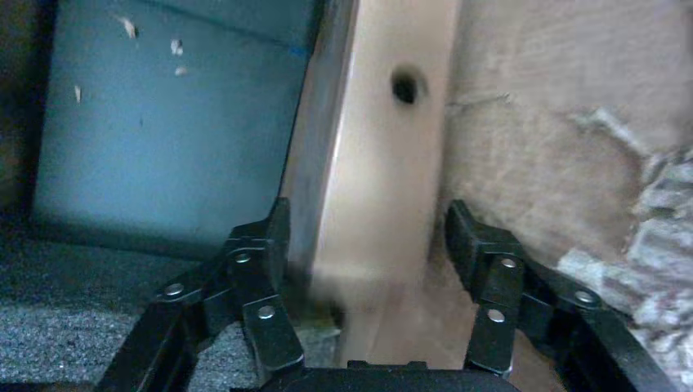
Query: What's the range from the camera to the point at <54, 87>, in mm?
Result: 227 mm.
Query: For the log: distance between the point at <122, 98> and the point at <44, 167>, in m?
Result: 0.070 m.
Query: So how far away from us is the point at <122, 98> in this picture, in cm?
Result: 23.7 cm.
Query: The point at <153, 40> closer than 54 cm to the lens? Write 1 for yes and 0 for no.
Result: 1
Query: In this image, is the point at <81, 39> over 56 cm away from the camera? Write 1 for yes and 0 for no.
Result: 0
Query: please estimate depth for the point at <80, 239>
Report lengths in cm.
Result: 25.3 cm.
